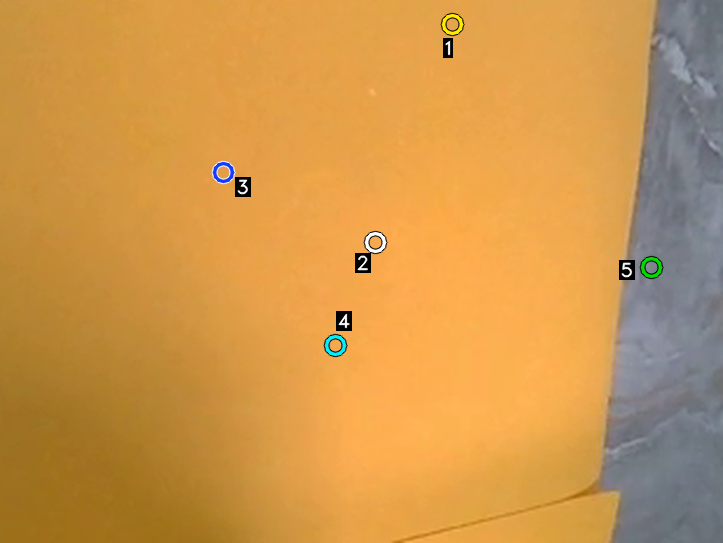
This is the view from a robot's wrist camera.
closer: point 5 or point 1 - point 1
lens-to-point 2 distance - 9.3 cm
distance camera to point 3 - 8.0 cm
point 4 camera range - 9.2 cm
